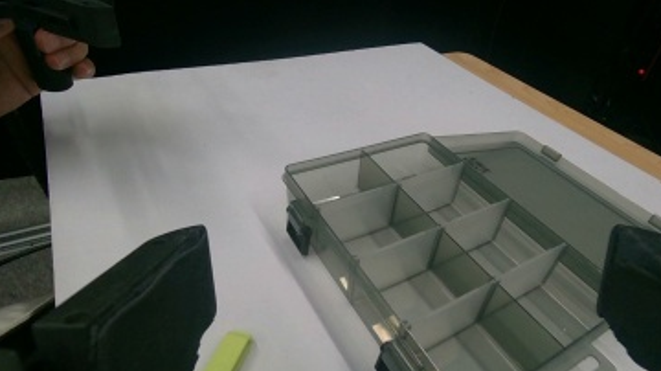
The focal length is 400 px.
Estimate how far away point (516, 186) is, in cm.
35.5
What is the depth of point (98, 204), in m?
0.293
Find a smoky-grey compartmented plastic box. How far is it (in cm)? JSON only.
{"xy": [454, 226], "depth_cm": 26.1}
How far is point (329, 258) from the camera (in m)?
0.253
